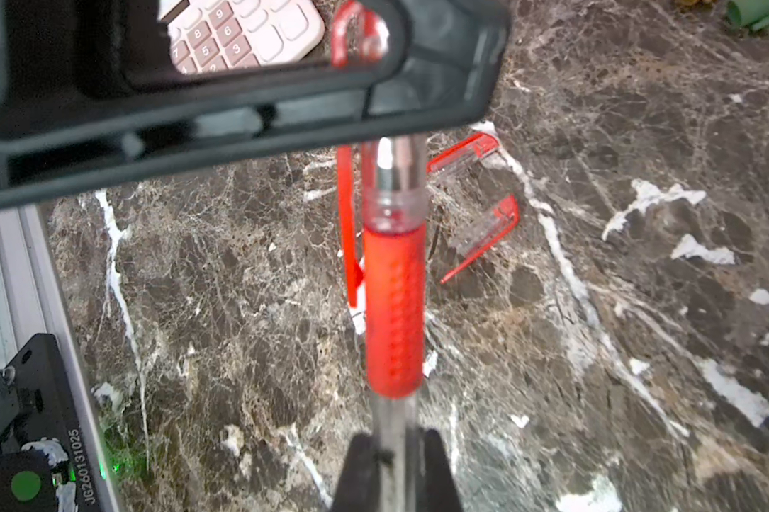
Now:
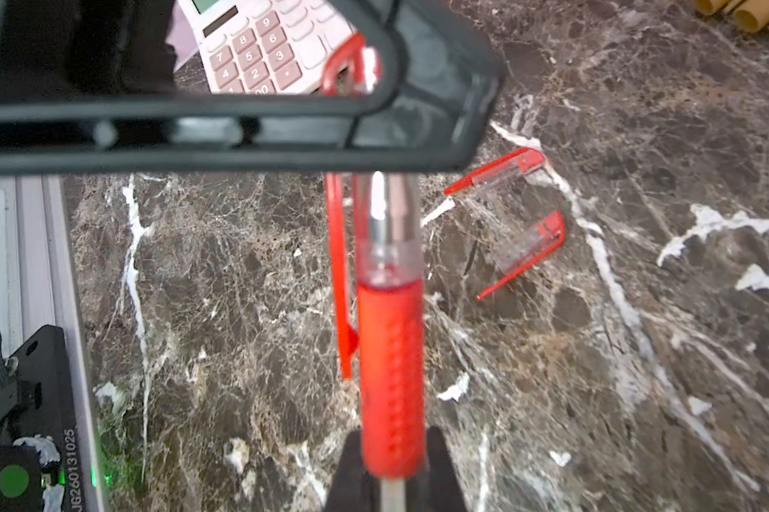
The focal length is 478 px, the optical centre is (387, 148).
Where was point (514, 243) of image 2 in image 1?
[473, 227]
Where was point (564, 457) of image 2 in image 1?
[523, 419]
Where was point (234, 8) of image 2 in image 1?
[186, 0]
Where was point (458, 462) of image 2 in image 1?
[431, 431]
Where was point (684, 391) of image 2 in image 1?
[626, 354]
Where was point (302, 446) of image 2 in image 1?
[291, 428]
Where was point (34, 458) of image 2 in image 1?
[43, 461]
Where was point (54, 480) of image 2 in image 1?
[65, 478]
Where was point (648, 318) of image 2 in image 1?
[594, 289]
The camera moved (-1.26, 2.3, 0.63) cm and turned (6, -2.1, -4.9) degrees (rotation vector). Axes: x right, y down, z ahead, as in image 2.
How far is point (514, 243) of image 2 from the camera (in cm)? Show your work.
Same point in image 1: (473, 227)
Lens distortion: small
With the camera's turn undone = (473, 227) rotated by (-6, 2.1, 4.9) degrees = (484, 288)
Shift in y = 288 - 243 = 45 px
Pixels from centre = 288 - 148 = 140 px
Depth = (focal length * move down - pixels from centre * move ahead) / shift = (478 * 2.3 - 140 * 0.63) / 45 = (1099.4 - 88.2) / 45 = 1011.2 / 45 = 22.5 cm
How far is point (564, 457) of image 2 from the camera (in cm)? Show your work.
Same point in image 1: (523, 419)
Lens distortion: small, but non-square pixels can throw off triangulation
Estimated depth ≈ 18.1 cm
